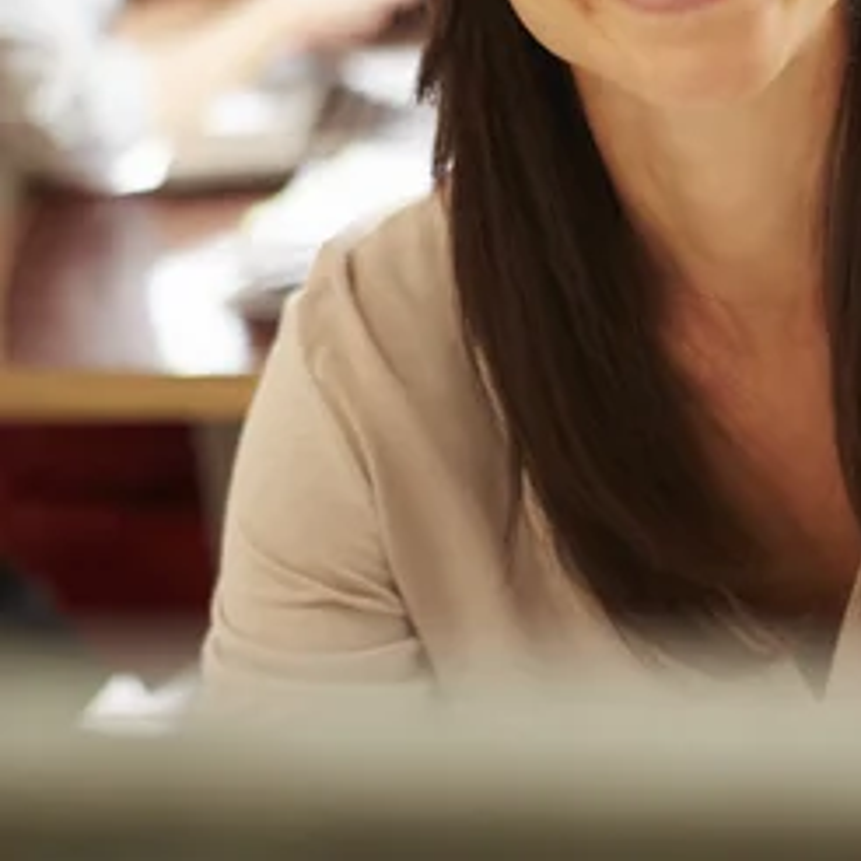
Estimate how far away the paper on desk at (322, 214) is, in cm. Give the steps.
Endpoints: (234, 291), (434, 124)
Physical span ≈ 11.0 cm
Span in the image = √((434 − 234)² + (291 − 124)²) = 261 px
Focal length ≈ 6310 px
Distance from the camera = focal length × physical span ÷ span in the image = 6310 × 11.0 ÷ 261 = 265.9 cm
